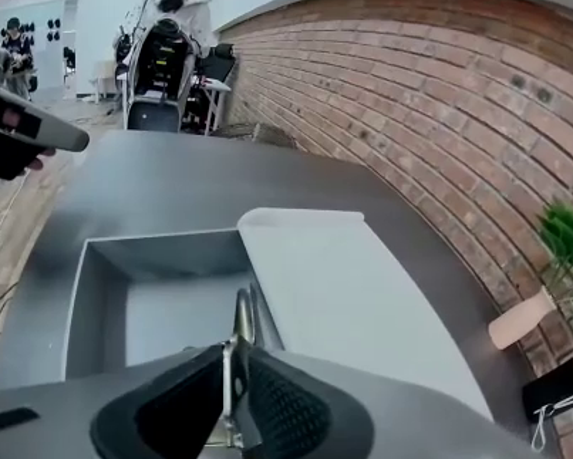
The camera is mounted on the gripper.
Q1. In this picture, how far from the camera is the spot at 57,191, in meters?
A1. Estimated at 0.959m.

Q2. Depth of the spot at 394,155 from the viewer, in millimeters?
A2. I'd say 677mm.

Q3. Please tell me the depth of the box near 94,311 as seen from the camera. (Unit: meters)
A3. Roughly 0.104m.

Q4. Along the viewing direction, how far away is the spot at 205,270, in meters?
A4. Depth: 0.187m.

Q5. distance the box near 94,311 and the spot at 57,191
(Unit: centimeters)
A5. Best guess: 170.1cm.

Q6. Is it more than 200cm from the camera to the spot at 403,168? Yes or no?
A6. no

